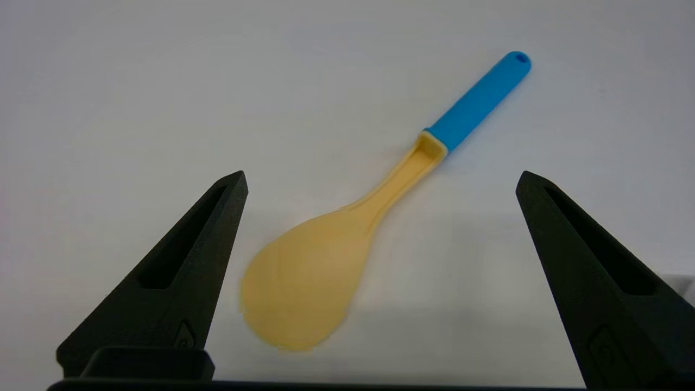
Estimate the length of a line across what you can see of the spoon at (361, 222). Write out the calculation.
Physical size ≈ 22.4 cm
Opposite edges: (255, 334), (523, 53)
Size in the image = √((523 − 255)² + (334 − 53)²) = 388 px
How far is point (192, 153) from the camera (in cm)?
20.6
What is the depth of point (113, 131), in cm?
21.3
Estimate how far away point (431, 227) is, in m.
0.187
